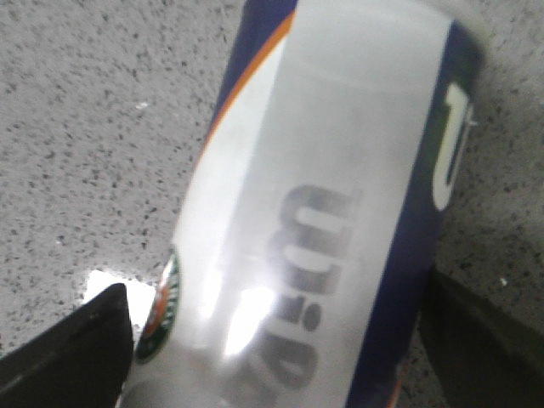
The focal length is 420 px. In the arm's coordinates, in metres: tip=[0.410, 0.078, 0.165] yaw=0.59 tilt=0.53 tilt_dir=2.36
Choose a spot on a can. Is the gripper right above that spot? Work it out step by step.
Can: pixel (290, 292)
Going straight down, the gripper lands at: (280, 309)
Gap right in the picture: about 0.005 m
Gap up in the picture: about 0.006 m
Picture right, in the arm's axes = (cos(yaw), sin(yaw)) = (cos(0.59), sin(0.59)) = (0.831, 0.556)
Picture up, in the arm's axes = (-sin(yaw), cos(yaw)) = (-0.556, 0.831)
Move = gap right * picture right + gap up * picture up = 0.005 * (0.831, 0.556) + 0.006 * (-0.556, 0.831) = (0.001, 0.008) m
New position = tip + move = (0.410, 0.078) + (0.001, 0.008) = (0.411, 0.086) m
Length of the move = sqrt(0.001^2 + 0.008^2) = 0.008 m
Lined up (within 0.02 m)? 0.008 < 0.02, so yes
